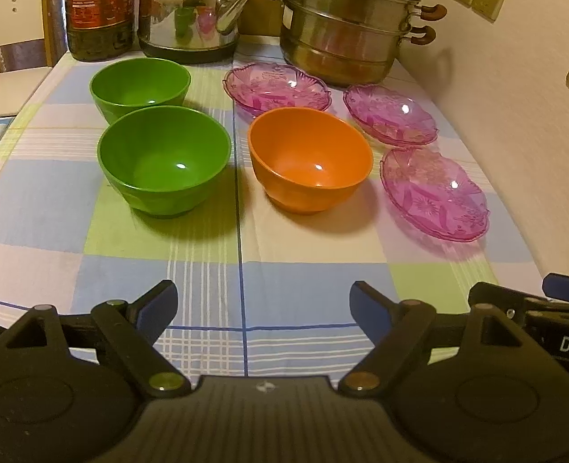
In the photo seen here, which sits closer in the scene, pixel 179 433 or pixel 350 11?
pixel 179 433

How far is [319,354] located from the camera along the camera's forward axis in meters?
0.309

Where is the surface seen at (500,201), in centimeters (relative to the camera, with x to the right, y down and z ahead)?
(39.6, -4.7, 51.5)

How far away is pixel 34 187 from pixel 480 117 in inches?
30.64

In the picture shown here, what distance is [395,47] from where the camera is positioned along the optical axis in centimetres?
57.4

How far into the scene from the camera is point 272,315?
32.6cm

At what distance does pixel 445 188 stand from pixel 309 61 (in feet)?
1.179

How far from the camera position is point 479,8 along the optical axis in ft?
1.593

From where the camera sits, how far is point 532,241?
0.451 m

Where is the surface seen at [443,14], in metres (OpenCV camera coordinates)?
(0.317, -0.406, 0.487)

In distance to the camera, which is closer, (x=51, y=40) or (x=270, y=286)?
(x=270, y=286)

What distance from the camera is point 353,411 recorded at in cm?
5.4

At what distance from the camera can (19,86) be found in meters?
0.968

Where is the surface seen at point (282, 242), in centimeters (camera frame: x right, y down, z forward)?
(-0.3, 1.3, 38.0)

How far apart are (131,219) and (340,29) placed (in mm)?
483

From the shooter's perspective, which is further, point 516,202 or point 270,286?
point 516,202

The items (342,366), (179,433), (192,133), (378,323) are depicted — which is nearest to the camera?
(179,433)

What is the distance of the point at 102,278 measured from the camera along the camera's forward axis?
308 millimetres

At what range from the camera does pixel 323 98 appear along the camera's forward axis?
528 millimetres

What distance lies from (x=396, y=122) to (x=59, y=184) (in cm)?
57.6

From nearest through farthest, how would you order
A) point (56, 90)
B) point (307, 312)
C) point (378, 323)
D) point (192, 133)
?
point (378, 323), point (307, 312), point (192, 133), point (56, 90)

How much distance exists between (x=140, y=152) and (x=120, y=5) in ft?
1.283

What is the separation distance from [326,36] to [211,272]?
47.8cm
